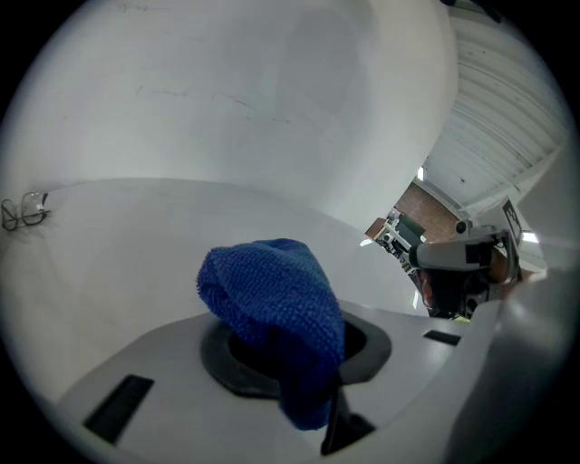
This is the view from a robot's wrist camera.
So how far away from us is the spot at pixel [333, 207] in this picture? (in cm) Roughly is fine.
~61 cm.
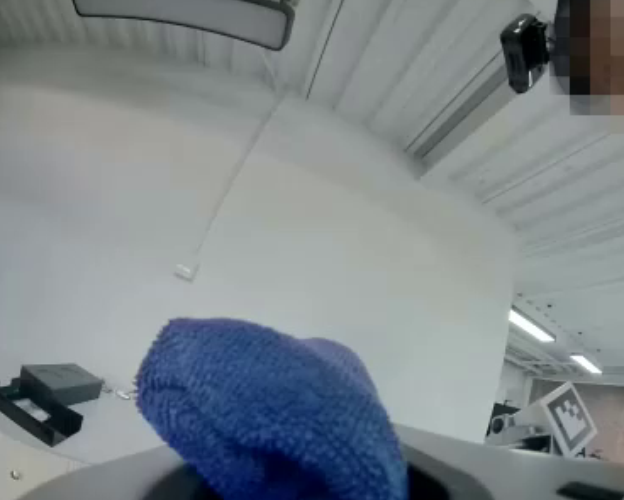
So how far away from us is the spot at pixel [406, 246] in this picture? (in cm) Roughly is fine.
~139 cm.
